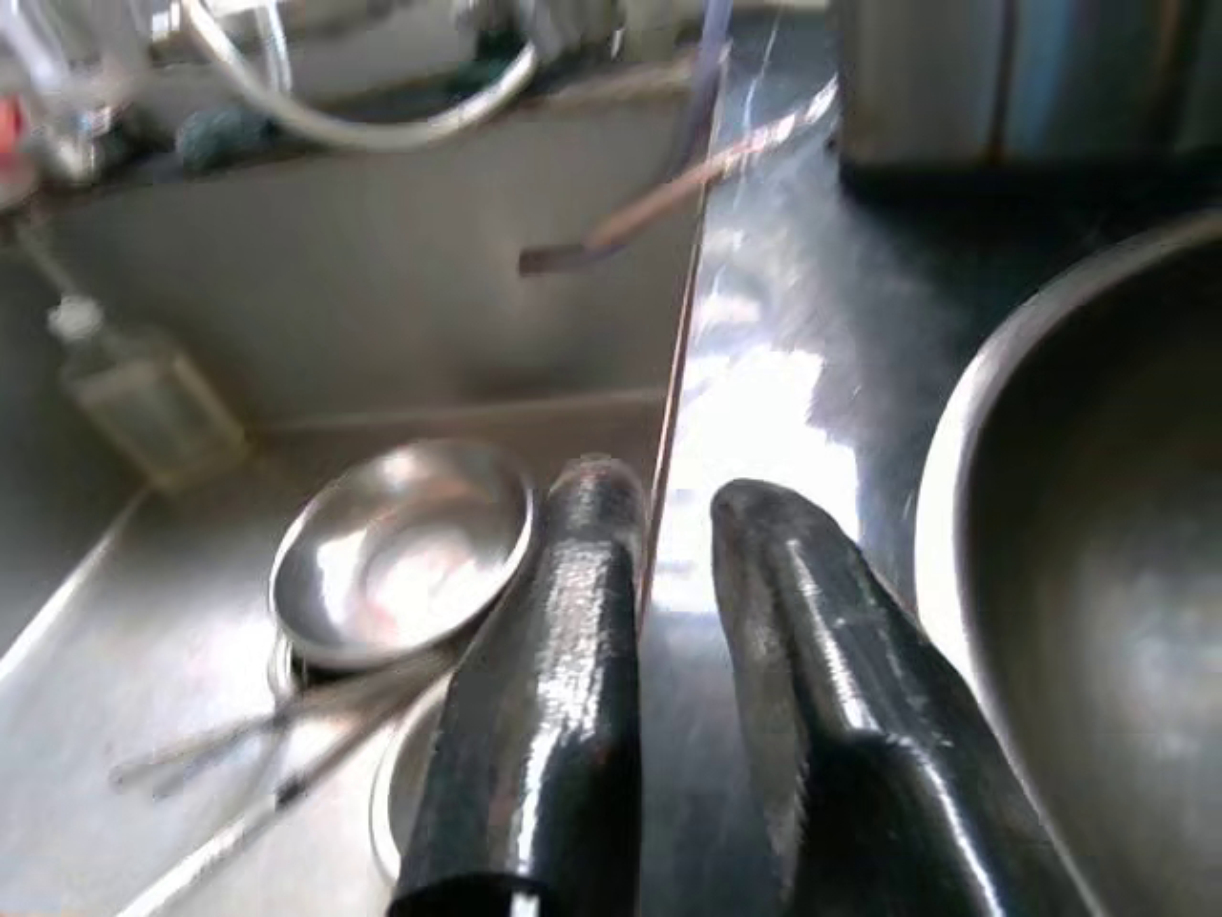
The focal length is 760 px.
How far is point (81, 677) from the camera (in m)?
0.512
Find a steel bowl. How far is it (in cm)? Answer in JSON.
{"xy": [413, 539], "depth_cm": 53.7}
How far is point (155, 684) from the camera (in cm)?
49.3
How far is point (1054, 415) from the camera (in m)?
0.131
